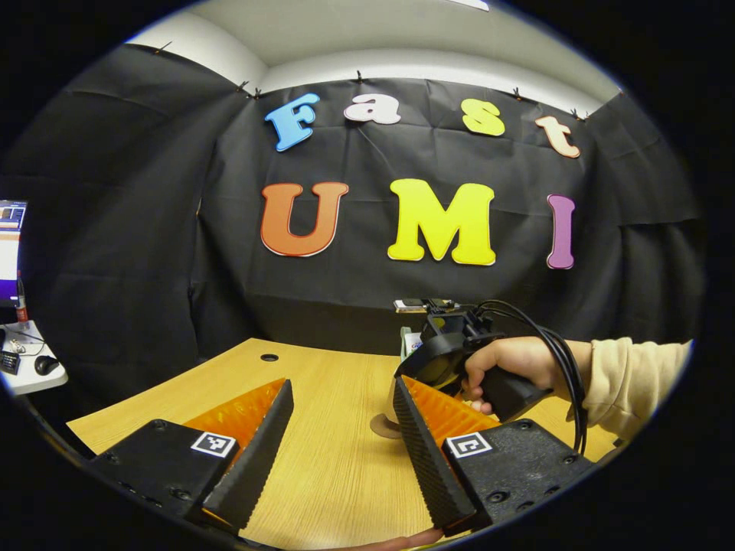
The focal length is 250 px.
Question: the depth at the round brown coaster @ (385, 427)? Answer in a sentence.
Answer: I'd estimate 34.4 cm.

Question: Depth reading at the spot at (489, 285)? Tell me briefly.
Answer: Around 72.2 cm.

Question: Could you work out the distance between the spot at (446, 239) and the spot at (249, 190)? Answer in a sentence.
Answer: I'd say 68.2 cm.

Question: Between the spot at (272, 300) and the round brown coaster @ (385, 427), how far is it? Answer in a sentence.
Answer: That's roughly 55.0 cm.

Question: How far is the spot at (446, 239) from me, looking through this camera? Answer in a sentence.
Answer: It's 72.9 cm away.

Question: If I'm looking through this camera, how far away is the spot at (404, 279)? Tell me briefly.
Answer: Depth: 72.9 cm.

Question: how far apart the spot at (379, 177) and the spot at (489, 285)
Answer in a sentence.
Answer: I get 53.2 cm.

